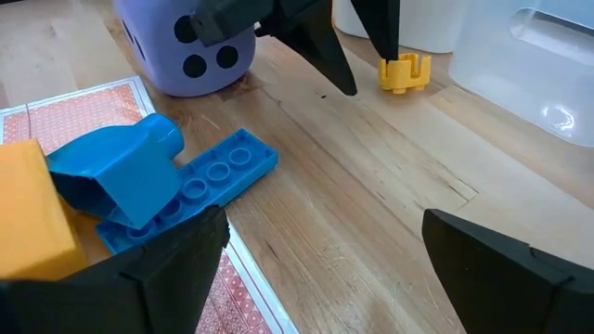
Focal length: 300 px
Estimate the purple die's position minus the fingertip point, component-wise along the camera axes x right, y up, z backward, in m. (-0.085, 0.087, -0.102)
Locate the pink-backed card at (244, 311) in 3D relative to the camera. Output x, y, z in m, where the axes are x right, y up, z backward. (-0.021, -0.056, -0.118)
